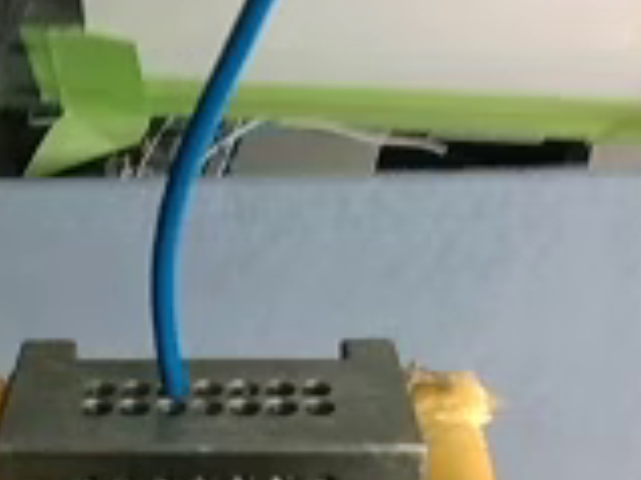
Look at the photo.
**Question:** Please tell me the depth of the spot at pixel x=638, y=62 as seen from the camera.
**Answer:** Approx. 52.1 centimeters.

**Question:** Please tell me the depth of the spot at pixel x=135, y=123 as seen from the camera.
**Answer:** Approx. 62.6 centimeters.

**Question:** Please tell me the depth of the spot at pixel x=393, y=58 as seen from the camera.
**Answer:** Approx. 55.3 centimeters.

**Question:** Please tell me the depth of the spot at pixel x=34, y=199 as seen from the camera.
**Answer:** Approx. 61.2 centimeters.

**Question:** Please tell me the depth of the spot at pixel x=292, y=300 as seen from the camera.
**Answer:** Approx. 62.9 centimeters.

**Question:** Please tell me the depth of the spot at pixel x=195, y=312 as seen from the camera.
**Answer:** Approx. 64.6 centimeters.

